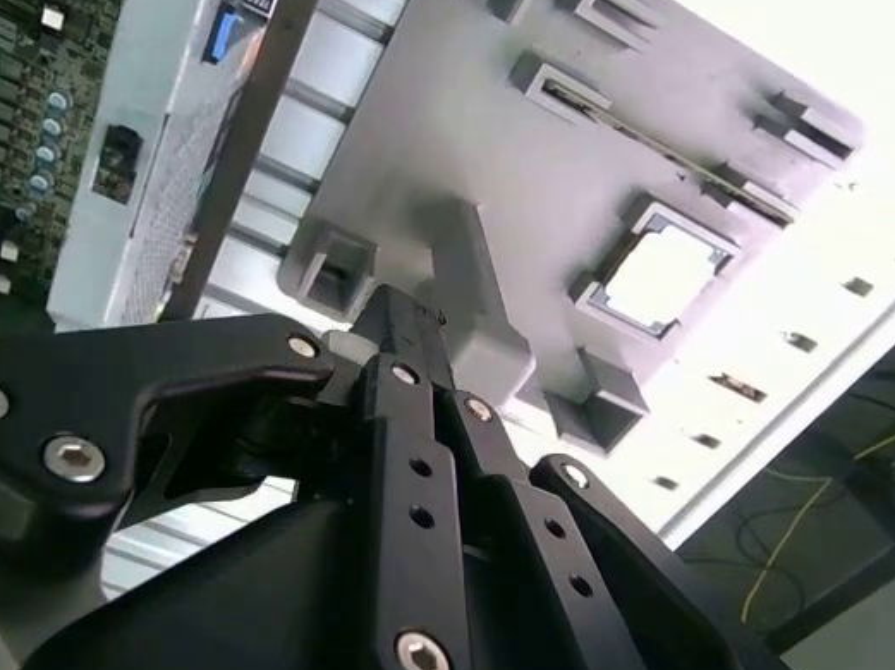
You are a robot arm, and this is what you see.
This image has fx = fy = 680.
Please check if the square metal-framed socket located at 646,286's width goes beyond 0.1 meters. Write 1 for yes and 0 for no. 0
Guess how far the square metal-framed socket located at 646,286 is from the lens. about 0.345 meters
